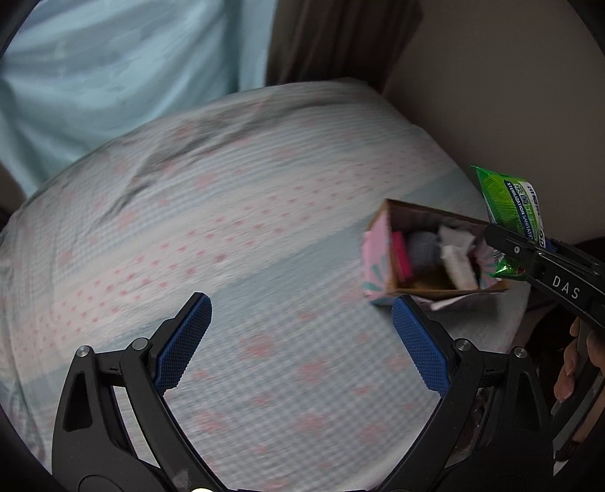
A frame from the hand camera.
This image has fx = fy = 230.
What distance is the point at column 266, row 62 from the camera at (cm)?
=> Approximately 67.0 centimetres
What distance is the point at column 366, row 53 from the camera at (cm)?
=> Approximately 73.6 centimetres
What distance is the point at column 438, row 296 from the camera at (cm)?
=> Approximately 32.8 centimetres
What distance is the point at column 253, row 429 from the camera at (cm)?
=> Approximately 26.4 centimetres
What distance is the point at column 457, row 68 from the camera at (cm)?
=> Approximately 53.8 centimetres
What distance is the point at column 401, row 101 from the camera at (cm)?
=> Approximately 83.1 centimetres
